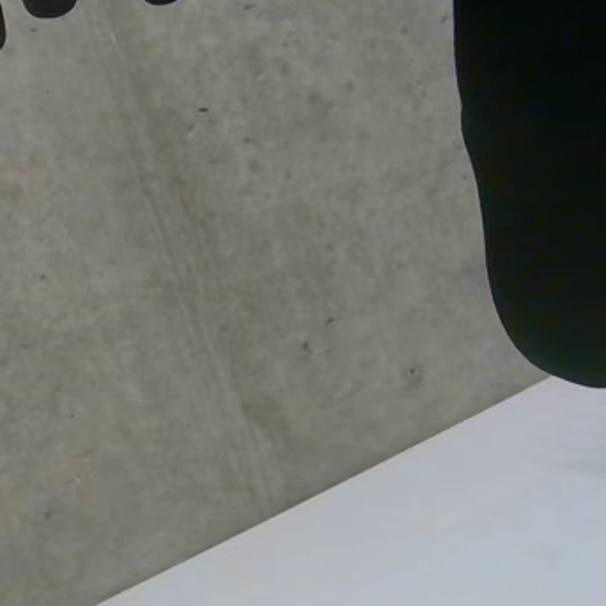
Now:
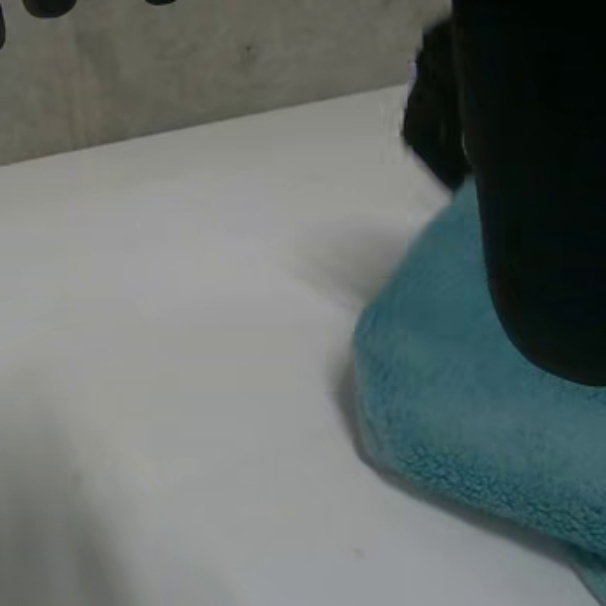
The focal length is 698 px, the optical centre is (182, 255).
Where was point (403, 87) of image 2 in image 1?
hidden
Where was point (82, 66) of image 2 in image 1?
[254, 434]
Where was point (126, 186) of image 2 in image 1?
[340, 577]
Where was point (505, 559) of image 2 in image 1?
out of view
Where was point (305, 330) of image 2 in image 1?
out of view
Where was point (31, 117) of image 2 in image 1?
[213, 498]
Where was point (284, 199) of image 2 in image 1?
[532, 578]
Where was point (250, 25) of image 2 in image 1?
[409, 348]
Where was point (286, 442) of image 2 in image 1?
out of view
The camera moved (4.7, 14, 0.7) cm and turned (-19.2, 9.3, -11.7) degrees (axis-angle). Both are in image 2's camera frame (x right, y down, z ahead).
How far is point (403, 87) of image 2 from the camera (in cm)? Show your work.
Same point in image 1: hidden, so can't triangulate
Estimated depth ≈ 90.1 cm
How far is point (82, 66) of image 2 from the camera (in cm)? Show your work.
Same point in image 1: (254, 434)
Lens distortion: small
Corrected for the turn = (254, 434) rotated by (19.2, -9.3, 11.7) degrees = (127, 196)
Shift in y = 196 - 66 = 130 px
Pixels from centre = 196 - 255 = -59 px
Depth = (focal length · move down - pixels from centre · move ahead) / shift = (698 · 14 - (-59) · 0.7) / 130 = (9772 - (-41.3)) / 130 = 9813.3 / 130 = 75.5 cm
